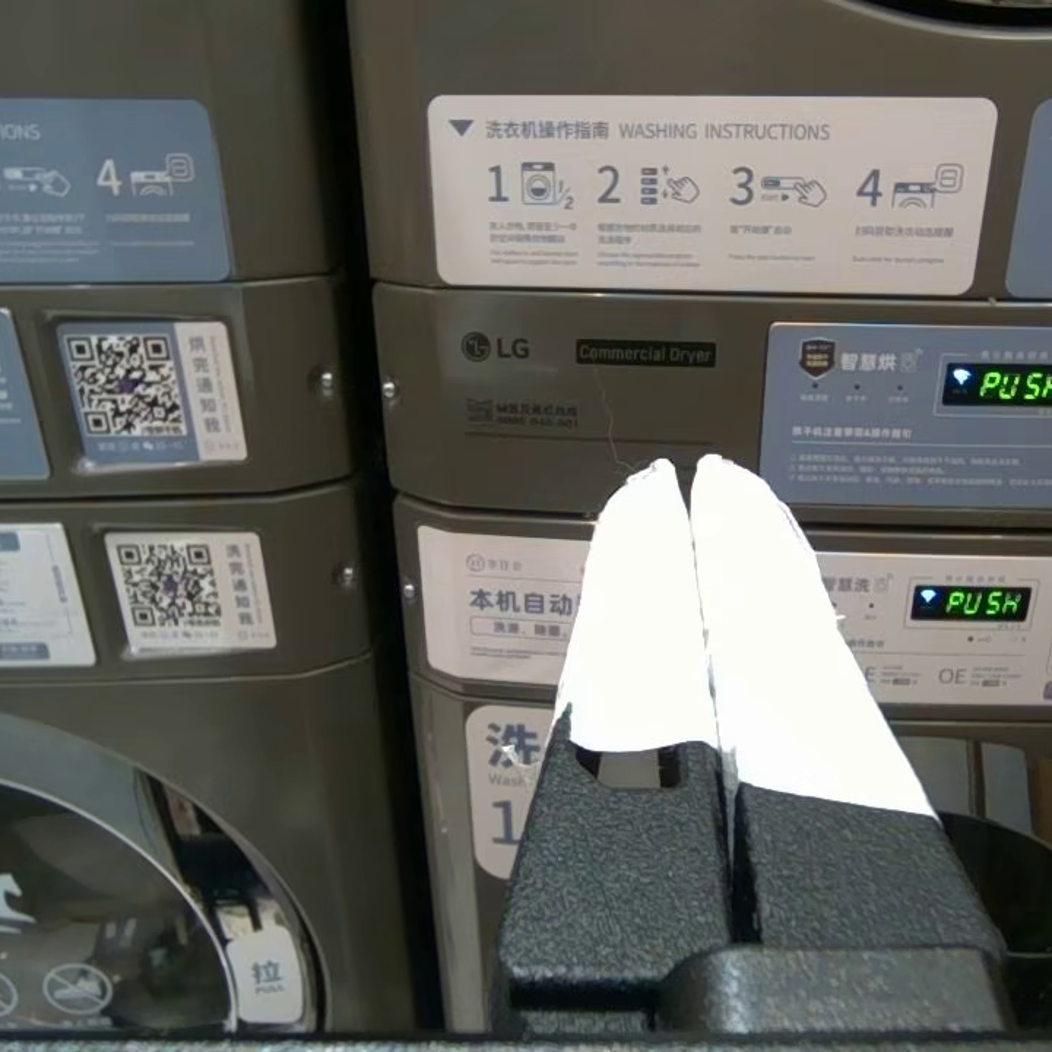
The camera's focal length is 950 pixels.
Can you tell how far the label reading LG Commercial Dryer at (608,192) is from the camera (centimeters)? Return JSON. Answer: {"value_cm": 49}
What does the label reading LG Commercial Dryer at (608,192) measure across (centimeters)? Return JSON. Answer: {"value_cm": 9}
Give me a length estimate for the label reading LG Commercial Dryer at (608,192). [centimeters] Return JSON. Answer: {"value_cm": 28}
